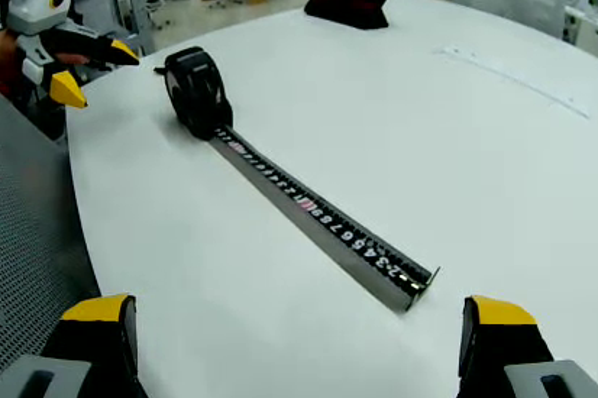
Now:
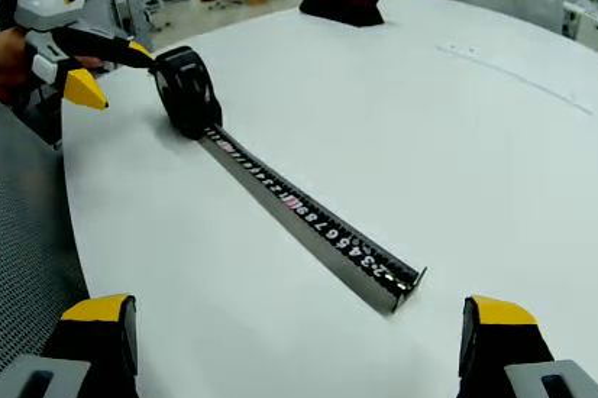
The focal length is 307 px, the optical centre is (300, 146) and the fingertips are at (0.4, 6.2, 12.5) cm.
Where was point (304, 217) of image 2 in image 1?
[319, 219]
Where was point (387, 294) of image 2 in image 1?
[401, 293]
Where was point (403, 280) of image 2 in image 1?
[416, 279]
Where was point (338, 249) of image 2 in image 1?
[353, 250]
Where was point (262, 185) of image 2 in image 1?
[276, 187]
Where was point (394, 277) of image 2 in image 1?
[408, 277]
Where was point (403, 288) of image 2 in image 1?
[416, 288]
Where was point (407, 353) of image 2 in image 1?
[409, 352]
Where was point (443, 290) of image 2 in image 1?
[451, 289]
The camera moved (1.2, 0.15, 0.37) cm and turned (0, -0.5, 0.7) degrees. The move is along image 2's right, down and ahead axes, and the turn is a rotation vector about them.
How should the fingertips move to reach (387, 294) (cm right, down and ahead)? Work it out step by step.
Match in image 1: (401, 293)
Lens distortion: too large to triangulate
Estimated depth ≈ 16.3 cm
Right of the camera ≈ 5.2 cm
Down from the camera ≈ 8.8 cm
Offset = (right, down, depth) - fingertips = (5.2, 8.8, 16.3) - (0.4, 6.2, 12.5) = (4.8, 2.6, 3.8) cm
Between the fingers? no
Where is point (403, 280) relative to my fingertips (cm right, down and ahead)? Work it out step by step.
Match in image 1: (416, 279)
Lens distortion: too large to triangulate
Estimated depth ≈ 15.8 cm
Right of the camera ≈ 5.9 cm
Down from the camera ≈ 7.7 cm
Offset = (right, down, depth) - fingertips = (5.9, 7.7, 15.8) - (0.4, 6.2, 12.5) = (5.5, 1.5, 3.3) cm
Between the fingers? no
